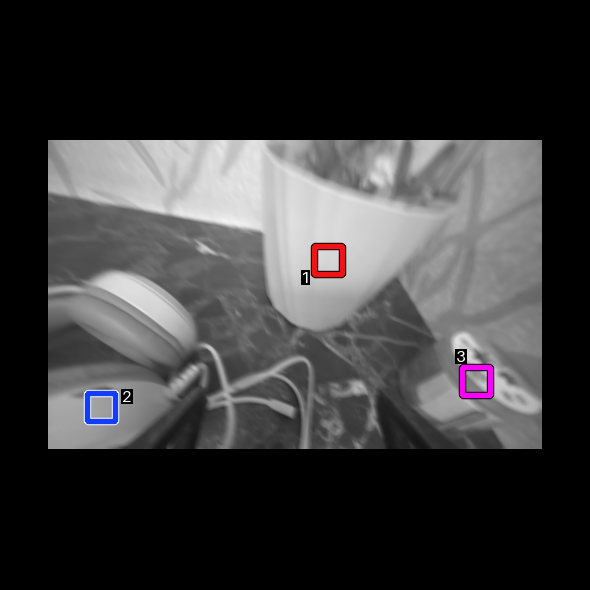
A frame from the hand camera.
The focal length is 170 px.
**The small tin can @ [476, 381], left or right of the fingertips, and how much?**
Right by 174 millimetres

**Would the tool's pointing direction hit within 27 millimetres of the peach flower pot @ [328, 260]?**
No

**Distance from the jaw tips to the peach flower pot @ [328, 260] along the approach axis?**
~96 millimetres

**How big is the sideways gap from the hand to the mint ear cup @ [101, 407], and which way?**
Left by 102 millimetres

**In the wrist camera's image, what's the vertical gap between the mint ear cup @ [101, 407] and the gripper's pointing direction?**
Down by 7 millimetres

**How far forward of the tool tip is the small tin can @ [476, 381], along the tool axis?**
~46 millimetres

